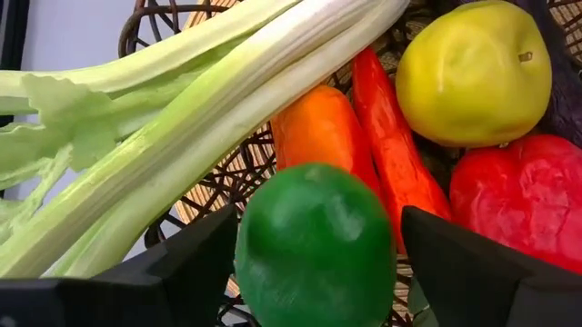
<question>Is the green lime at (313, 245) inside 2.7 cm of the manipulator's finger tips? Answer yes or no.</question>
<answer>Yes.</answer>
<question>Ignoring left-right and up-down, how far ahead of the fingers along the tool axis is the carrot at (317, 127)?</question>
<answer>65 mm.</answer>
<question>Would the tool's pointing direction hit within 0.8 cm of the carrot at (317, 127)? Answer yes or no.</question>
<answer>No.</answer>
